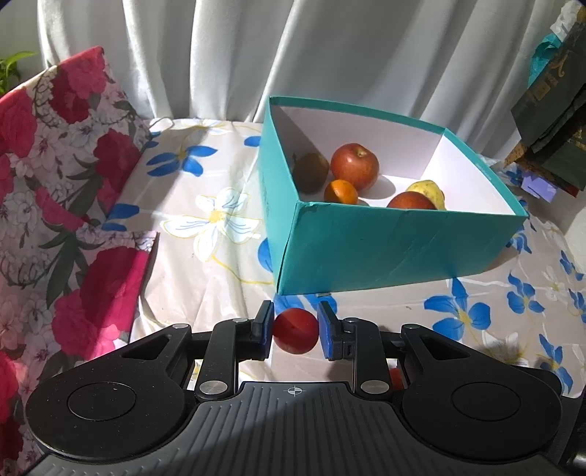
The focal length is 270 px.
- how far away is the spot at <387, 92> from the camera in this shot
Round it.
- 18in
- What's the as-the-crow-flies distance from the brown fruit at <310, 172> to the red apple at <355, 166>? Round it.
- 2in
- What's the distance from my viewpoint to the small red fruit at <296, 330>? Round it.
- 5in
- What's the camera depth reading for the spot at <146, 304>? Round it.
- 8in
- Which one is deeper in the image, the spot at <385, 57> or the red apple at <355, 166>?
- The spot at <385, 57>
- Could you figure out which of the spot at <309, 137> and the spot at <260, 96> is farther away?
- The spot at <260, 96>
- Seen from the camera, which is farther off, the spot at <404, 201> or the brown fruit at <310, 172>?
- The brown fruit at <310, 172>
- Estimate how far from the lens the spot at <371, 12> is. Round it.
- 13in
